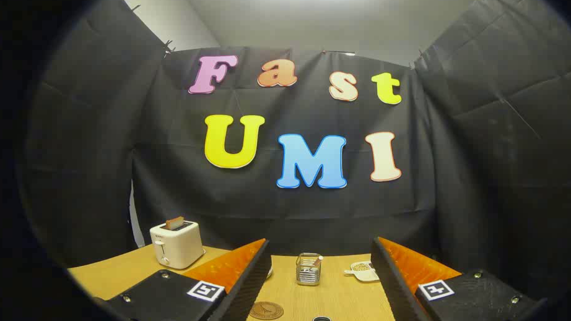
Query: Let me know the depth of the toaster at 177,243. (Unit: cm) Round it. Answer in a sentence.
Result: I'd estimate 55 centimetres.
Query: Estimate how far from the lens the small dish at 363,269 is. (Unit: cm) Round it. Answer in a sentence.
Result: Its depth is about 53 centimetres.
Query: So how far away from us is point 181,43 in this picture? (Unit: cm) Round it. Tell me briefly.
Result: Depth: 147 centimetres.
Query: From where this photo was taken, how far away is point 281,250? (Unit: cm) Round it. Tell me briefly.
Result: About 83 centimetres from the camera.
Query: distance from camera to point 185,96? (Unit: cm) Round it. Answer in a sentence.
Result: I'd estimate 110 centimetres.
Query: Based on this photo, what's the distance between the small dish at 363,269 and the toaster at 177,243? (Unit: cm) Round it. Tell me briefly.
Result: 62 centimetres or so.
